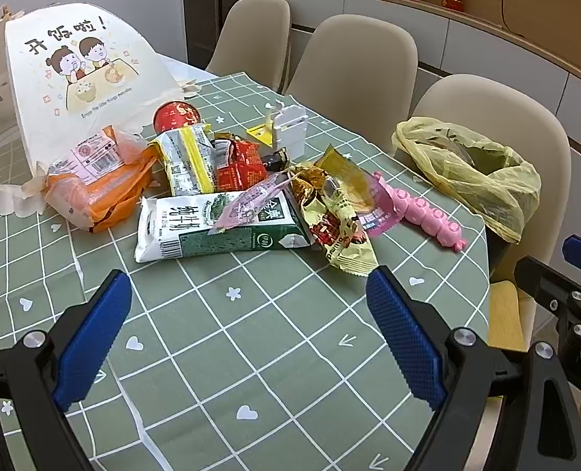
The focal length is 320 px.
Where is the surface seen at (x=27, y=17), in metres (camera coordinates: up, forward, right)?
(0.368, 0.316, -0.451)

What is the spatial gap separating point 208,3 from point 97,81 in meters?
1.55

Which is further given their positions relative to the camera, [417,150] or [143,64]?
[143,64]

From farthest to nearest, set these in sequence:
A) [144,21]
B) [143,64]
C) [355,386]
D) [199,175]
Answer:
[144,21] > [143,64] > [199,175] > [355,386]

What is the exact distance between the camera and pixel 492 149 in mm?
514

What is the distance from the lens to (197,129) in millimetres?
351

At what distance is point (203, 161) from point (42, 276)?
226 millimetres

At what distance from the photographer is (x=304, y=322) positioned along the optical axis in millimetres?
275

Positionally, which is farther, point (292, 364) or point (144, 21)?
point (144, 21)

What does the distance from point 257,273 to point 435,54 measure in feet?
3.21

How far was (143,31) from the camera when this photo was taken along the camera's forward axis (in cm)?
160.3

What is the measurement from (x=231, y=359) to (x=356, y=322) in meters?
0.11

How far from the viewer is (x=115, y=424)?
18.9cm

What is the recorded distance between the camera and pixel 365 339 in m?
0.27

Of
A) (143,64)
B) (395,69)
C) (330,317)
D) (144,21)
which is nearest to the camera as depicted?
(330,317)

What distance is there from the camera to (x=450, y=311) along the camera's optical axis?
0.945ft

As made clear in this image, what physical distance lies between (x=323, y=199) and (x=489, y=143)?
0.41 m

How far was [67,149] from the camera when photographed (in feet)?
1.18

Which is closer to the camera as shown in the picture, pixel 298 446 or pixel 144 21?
pixel 298 446

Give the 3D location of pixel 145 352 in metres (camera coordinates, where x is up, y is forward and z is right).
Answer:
(-0.102, 0.236, -0.116)

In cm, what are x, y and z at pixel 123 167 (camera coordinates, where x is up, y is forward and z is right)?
(8.2, 35.8, -21.0)

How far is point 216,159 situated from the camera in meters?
0.34

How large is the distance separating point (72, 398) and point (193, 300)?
0.22m
